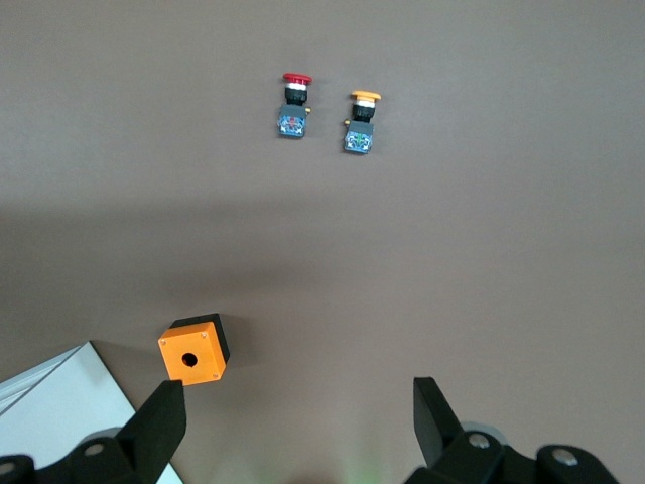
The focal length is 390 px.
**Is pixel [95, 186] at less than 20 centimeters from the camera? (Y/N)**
N

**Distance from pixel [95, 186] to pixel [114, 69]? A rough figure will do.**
about 16 centimeters

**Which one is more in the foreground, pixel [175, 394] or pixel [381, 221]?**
pixel [175, 394]

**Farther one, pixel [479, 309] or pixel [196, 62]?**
pixel [479, 309]

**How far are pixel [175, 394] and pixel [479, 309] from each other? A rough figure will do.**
about 54 centimeters

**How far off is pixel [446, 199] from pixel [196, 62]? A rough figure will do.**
about 39 centimeters

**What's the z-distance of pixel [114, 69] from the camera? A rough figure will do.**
about 51 centimeters

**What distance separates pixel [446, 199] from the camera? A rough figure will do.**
about 56 centimeters

